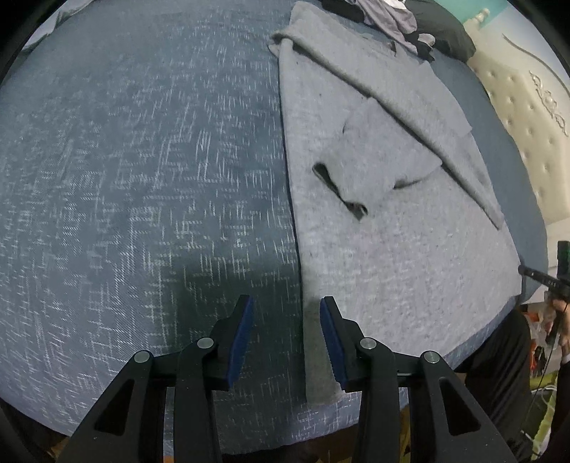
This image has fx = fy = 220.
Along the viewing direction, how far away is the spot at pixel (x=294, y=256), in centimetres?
Roughly 14.5 cm
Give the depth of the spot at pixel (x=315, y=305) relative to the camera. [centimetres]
Roughly 13.8 cm
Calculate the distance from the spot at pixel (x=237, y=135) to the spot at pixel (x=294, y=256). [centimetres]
Roughly 10.7 cm
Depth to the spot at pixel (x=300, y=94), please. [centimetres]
Roughly 17.8 cm
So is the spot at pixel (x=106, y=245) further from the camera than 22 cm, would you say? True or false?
False
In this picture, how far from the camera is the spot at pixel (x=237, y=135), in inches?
Roughly 6.3 in
